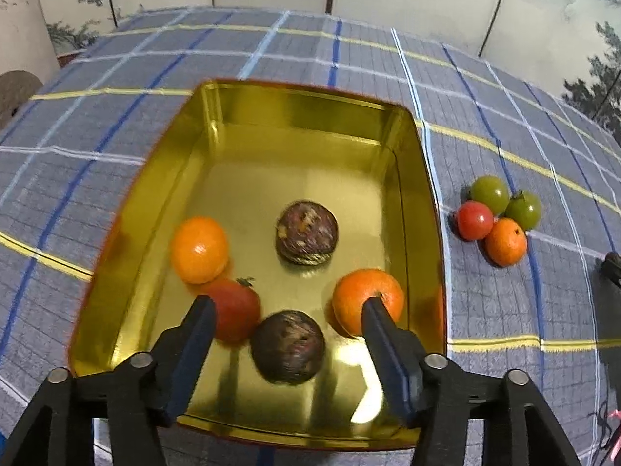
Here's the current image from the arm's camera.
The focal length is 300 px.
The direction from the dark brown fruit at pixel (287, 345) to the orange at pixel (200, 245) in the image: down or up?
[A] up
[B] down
A
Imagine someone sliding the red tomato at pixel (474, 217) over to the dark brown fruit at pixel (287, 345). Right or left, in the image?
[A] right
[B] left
B
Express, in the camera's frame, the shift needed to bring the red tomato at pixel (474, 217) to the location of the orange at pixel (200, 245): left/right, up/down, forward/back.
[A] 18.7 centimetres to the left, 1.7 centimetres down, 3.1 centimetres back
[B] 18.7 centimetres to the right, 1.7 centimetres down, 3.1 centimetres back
A
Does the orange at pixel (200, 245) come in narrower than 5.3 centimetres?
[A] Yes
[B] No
A
